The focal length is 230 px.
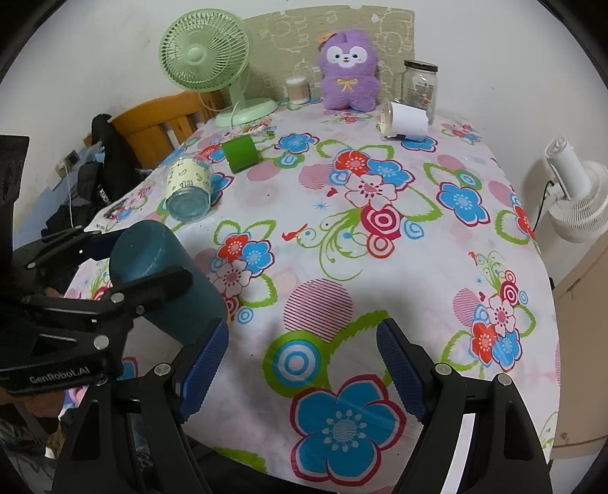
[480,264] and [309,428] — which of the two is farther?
[480,264]

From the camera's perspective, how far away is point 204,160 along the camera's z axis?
0.40 m

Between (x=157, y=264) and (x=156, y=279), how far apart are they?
0.01 meters

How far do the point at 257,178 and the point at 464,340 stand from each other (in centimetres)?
32.0

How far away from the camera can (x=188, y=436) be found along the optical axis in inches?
5.37

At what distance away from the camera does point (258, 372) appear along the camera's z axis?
170 millimetres

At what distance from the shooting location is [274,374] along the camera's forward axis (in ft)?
0.55

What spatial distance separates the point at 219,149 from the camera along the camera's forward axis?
407 mm

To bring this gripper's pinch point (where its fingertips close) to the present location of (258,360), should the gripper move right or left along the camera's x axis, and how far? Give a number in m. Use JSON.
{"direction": "left", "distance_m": 0.036}

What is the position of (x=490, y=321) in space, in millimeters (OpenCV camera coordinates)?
(171, 56, 157)

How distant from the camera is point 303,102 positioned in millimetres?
515

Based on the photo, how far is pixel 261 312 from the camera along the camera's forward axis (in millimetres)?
200

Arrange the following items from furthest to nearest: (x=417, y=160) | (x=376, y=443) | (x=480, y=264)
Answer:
(x=417, y=160)
(x=480, y=264)
(x=376, y=443)

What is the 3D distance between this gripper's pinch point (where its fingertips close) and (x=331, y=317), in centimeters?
6.6

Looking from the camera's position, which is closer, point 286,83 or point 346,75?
point 346,75

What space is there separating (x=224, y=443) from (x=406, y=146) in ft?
1.50

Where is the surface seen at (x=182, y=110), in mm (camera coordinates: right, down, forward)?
(-399, -499, 586)

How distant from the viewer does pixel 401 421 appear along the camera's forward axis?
131mm

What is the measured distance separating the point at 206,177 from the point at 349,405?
0.30 metres

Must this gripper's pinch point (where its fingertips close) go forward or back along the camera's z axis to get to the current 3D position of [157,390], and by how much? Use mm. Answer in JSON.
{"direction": "back", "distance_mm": 71}

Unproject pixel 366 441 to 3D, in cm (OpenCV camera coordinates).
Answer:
(4.6, 13.1, 12.7)

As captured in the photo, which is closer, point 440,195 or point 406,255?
point 406,255

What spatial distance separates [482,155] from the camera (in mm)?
312

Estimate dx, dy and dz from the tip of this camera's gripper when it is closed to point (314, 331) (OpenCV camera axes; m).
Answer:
(0.009, 0.021, 0.055)

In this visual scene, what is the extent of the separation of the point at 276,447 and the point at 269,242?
0.640 feet

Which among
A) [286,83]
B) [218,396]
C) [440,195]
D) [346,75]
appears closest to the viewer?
[218,396]
